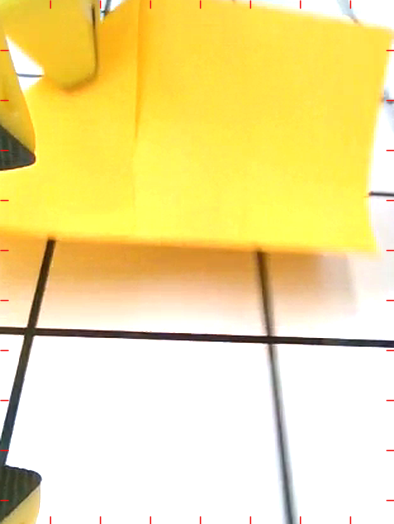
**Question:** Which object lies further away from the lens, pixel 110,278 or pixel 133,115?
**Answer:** pixel 110,278

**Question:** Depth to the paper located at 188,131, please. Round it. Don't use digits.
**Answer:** twenty centimetres

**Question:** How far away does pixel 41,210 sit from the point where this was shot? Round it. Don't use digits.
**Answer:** eighteen centimetres

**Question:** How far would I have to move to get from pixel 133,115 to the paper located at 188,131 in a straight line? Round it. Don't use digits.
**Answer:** two centimetres

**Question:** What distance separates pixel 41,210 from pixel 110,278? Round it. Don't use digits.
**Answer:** five centimetres

